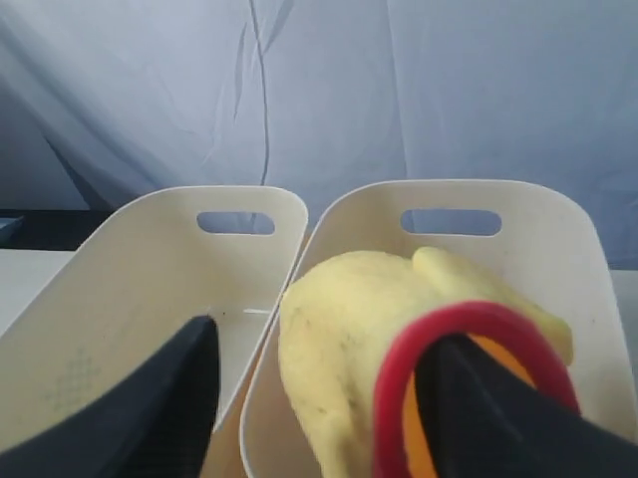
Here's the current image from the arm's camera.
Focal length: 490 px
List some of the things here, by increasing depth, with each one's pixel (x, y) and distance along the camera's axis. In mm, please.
- red ring: [499, 324]; 104 mm
- beige plastic bin: [546, 246]; 344 mm
- beige plastic bin: [150, 268]; 449 mm

